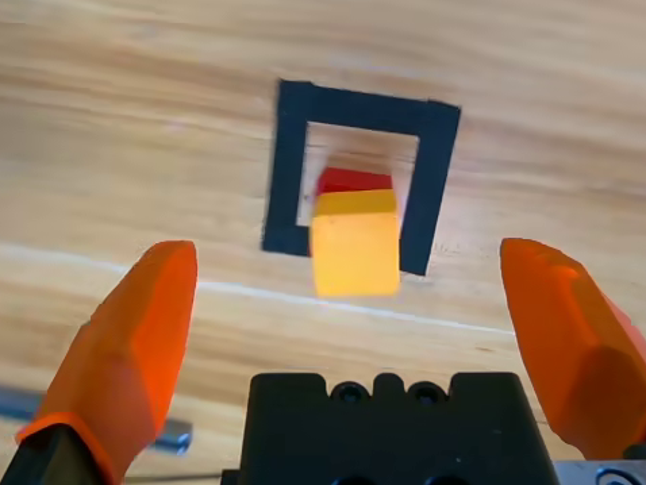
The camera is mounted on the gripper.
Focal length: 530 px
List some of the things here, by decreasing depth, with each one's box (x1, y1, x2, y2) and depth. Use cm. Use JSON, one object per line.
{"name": "red block", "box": [316, 168, 393, 196], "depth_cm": 30.1}
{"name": "yellow block", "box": [309, 189, 400, 297], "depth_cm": 23.3}

